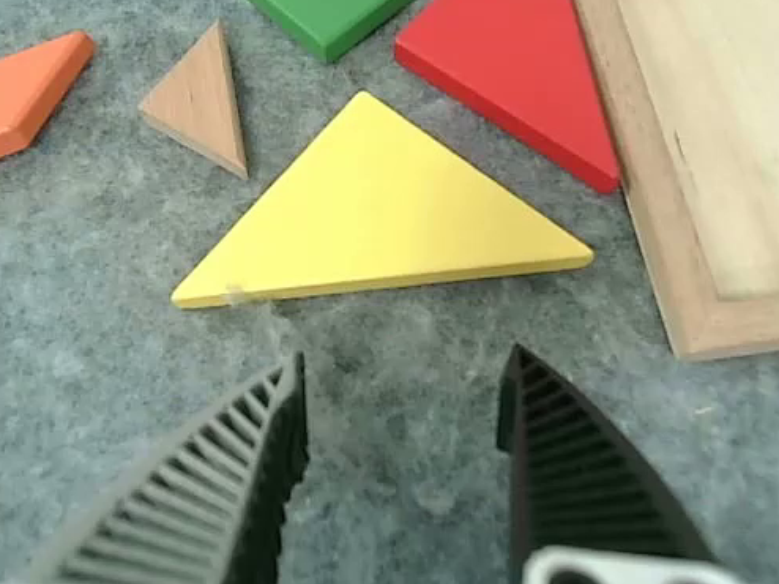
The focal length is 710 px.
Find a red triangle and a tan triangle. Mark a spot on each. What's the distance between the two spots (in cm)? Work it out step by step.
Red triangle: at (518, 43), depth ≈ 17.7 cm
Tan triangle: at (202, 103), depth ≈ 17.9 cm
Offset across the image ≈ 8.0 cm
Depth offset = 17.9 - 17.7 = 0.2 cm
Straight-line distance = √(offset across the image² + depth offset²) = √(8.0² + 0.2²) = 8.0 cm
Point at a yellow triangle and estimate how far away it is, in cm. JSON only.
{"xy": [376, 215], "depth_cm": 16.3}
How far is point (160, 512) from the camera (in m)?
0.085
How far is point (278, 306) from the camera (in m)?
0.160
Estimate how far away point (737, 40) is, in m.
0.180
